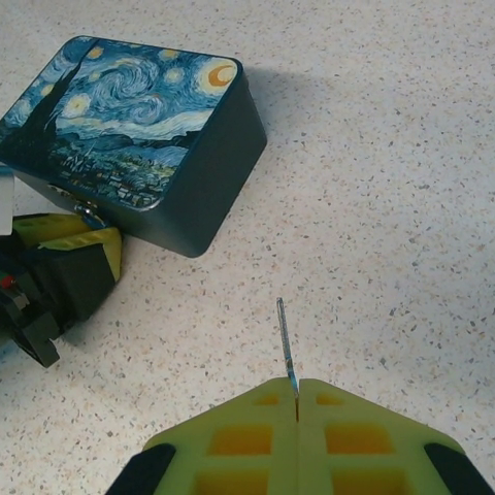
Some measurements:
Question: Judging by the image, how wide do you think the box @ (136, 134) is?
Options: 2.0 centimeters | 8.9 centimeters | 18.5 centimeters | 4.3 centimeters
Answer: 18.5 centimeters

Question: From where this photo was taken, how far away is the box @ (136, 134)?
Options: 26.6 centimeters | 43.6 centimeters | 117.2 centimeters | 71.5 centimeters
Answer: 26.6 centimeters

